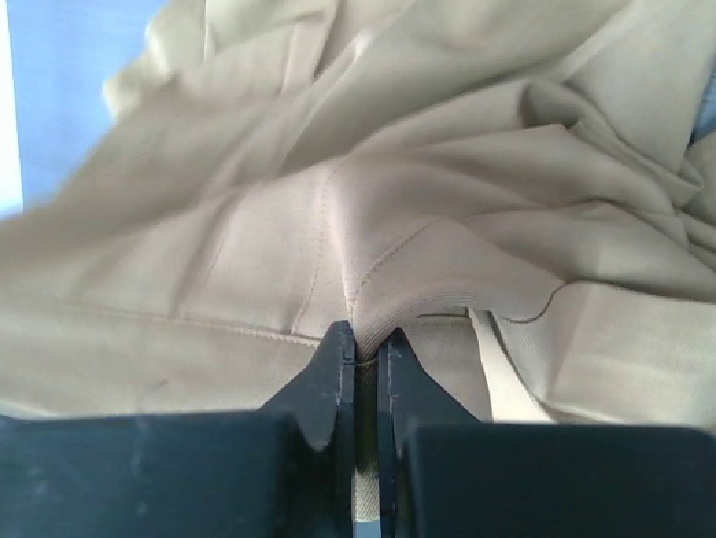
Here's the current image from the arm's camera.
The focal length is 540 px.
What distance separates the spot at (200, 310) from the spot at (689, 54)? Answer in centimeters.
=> 23.9
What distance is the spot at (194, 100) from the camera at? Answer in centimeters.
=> 37.2
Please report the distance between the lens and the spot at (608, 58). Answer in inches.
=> 9.7
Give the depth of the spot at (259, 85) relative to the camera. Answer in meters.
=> 0.358
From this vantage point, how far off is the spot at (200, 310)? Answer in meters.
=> 0.224
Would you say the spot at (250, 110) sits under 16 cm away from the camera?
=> No.
